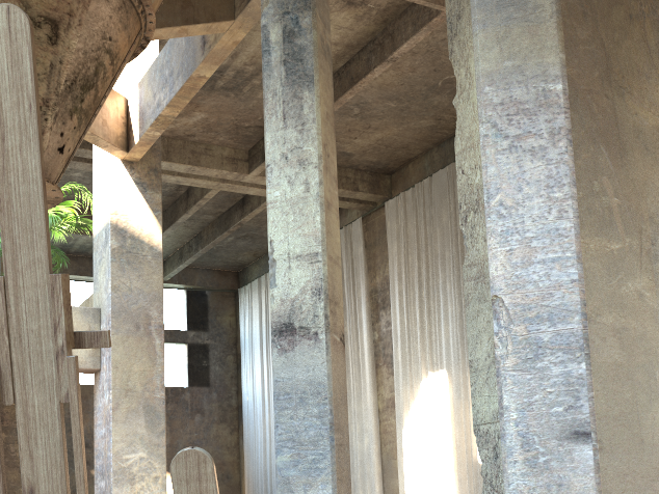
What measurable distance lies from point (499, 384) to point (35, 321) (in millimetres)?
2405

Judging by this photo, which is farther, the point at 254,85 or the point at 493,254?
the point at 254,85

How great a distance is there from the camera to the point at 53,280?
3.13 feet

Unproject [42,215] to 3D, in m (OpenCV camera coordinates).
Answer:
(-0.29, -0.03, 0.96)

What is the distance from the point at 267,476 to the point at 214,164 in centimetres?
1037

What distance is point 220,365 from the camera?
28.7 m

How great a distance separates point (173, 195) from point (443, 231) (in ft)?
23.0

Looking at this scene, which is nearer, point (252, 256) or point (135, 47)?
point (135, 47)

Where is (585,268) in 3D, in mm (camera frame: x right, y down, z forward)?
(1197, 99, 4260)

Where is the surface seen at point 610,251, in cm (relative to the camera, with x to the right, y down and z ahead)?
(135, 2, 437)

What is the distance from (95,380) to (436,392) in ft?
32.5

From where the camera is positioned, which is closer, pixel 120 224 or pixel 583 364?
pixel 583 364

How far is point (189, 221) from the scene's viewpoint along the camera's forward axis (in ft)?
80.6

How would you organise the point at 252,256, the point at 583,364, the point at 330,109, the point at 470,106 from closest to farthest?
the point at 583,364, the point at 470,106, the point at 330,109, the point at 252,256

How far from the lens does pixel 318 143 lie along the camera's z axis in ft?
16.6

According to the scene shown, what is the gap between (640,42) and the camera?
15.9ft

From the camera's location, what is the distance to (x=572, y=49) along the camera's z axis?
4.59 metres

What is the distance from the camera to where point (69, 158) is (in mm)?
6011

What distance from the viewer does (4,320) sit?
95cm

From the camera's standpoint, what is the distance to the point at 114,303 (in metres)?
10.2

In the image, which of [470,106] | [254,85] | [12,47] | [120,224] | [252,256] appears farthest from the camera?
[252,256]

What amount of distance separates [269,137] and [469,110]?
43.3 inches

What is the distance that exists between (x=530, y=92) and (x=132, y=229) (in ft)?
25.6
